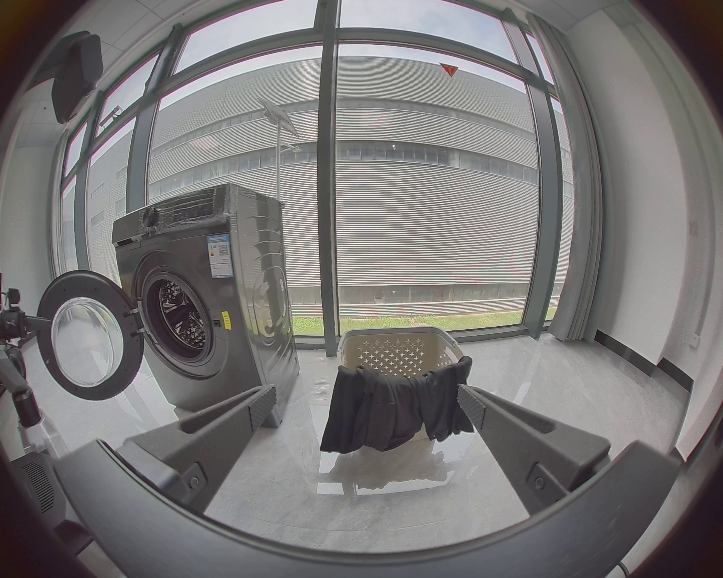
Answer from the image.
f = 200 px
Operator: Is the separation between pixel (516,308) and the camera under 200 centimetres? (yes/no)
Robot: Yes
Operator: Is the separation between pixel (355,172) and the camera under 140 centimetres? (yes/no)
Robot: Yes
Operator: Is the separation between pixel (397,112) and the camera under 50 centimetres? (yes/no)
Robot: No
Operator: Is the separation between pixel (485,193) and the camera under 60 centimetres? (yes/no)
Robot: No
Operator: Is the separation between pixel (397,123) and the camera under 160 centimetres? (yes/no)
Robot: Yes
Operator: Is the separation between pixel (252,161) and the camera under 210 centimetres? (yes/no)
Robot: Yes
